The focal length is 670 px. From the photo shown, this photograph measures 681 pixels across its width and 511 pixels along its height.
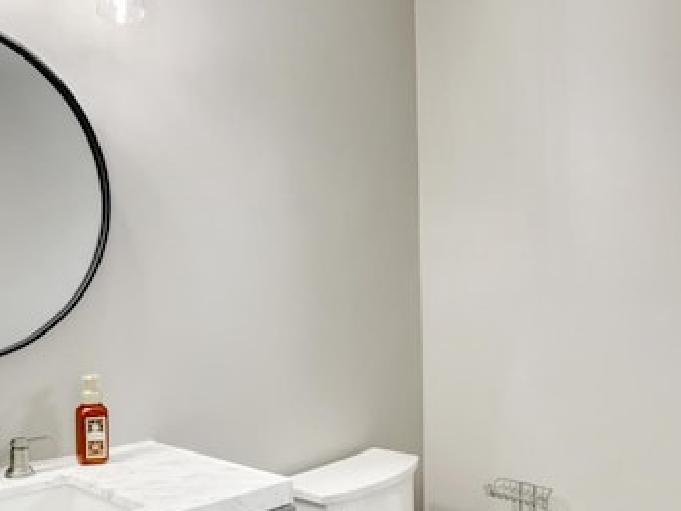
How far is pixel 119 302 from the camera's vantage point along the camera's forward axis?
157 centimetres

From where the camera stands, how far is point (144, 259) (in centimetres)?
163

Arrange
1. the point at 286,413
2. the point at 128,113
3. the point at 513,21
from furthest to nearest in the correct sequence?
the point at 513,21
the point at 286,413
the point at 128,113

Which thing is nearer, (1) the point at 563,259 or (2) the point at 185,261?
(2) the point at 185,261

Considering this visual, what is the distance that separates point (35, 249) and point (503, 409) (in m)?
1.66

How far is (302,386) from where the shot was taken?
2.06 m

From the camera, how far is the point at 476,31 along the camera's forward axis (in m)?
2.49

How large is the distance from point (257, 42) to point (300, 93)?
22 centimetres

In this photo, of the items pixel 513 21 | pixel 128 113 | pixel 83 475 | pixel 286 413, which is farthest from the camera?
pixel 513 21

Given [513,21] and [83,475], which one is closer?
[83,475]

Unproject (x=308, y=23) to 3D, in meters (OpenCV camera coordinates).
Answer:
(-0.11, -0.73, 2.17)

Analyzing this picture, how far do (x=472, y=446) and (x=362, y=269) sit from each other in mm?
762

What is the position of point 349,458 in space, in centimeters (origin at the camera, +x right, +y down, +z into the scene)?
(2, 66, 216)

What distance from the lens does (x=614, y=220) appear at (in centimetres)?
219

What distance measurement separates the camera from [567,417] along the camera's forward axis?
2251 mm

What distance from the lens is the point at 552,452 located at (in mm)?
2270

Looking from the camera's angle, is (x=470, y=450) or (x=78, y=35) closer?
(x=78, y=35)

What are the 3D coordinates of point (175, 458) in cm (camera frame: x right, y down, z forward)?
(-38, 46, 146)

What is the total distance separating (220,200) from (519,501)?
1.44 m

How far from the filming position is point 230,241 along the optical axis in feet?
6.10

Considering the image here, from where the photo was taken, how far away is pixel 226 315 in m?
1.83

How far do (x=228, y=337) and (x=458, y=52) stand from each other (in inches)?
55.1

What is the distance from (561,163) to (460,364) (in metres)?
0.77
